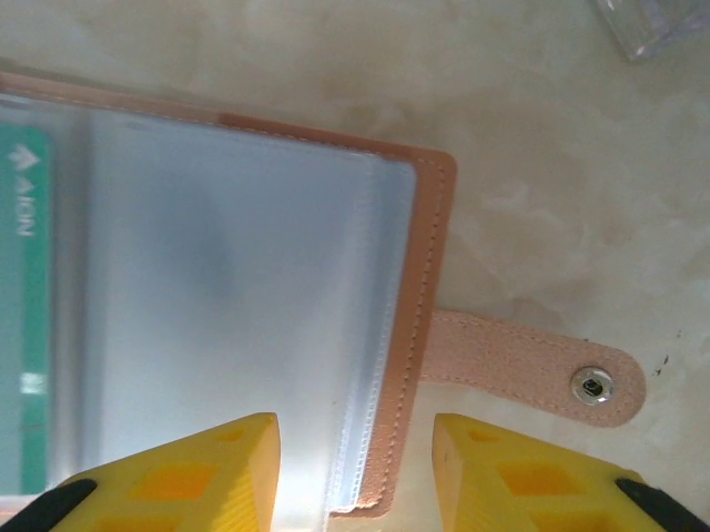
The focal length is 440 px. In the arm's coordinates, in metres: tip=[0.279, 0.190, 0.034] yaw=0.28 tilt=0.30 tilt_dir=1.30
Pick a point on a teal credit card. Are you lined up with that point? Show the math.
Teal credit card: at (26, 146)
Going straight down, the gripper lands at: (341, 380)
Offset right in the image ~ -0.065 m
Offset up in the image ~ 0.061 m
Image right, in the arm's axes = (cos(yaw), sin(yaw)) = (cos(0.28), sin(0.28)) = (0.961, 0.276)
Image up, in the arm's axes = (-sin(yaw), cos(yaw)) = (-0.276, 0.961)
Move = offset right * image right + offset up * image up = -0.065 * (0.961, 0.276) + 0.061 * (-0.276, 0.961) = (-0.079, 0.041) m
Goal = tip + move = (0.279, 0.190) + (-0.079, 0.041) = (0.200, 0.231) m
Length of the move = sqrt((-0.079)**2 + 0.041**2) = 0.089 m
Lined up (within 0.02 m)? 0.089 >= 0.02, so no
